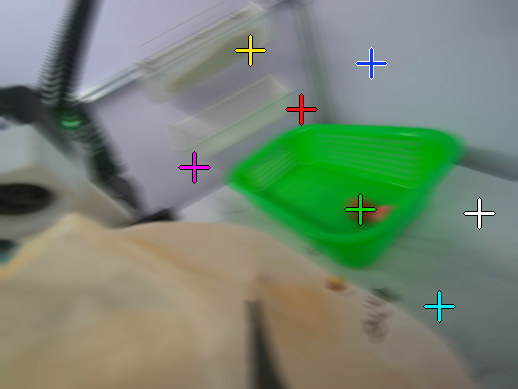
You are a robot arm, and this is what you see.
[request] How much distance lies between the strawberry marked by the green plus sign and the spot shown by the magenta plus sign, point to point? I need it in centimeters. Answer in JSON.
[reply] {"answer_cm": 52}
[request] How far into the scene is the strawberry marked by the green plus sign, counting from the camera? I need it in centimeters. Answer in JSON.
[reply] {"answer_cm": 39}
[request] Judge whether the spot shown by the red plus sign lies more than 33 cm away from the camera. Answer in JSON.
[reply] {"answer": true}
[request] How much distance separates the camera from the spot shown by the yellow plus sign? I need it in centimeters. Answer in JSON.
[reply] {"answer_cm": 53}
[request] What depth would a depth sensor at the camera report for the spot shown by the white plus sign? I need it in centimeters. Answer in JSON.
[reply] {"answer_cm": 35}
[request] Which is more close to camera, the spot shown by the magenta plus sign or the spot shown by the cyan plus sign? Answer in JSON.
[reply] {"answer": "spot shown by the cyan plus sign"}
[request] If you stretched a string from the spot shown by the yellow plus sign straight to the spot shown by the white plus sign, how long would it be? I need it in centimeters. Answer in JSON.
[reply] {"answer_cm": 53}
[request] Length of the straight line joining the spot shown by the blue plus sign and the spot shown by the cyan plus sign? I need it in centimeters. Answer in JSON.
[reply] {"answer_cm": 49}
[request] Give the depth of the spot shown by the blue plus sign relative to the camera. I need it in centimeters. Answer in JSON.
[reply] {"answer_cm": 53}
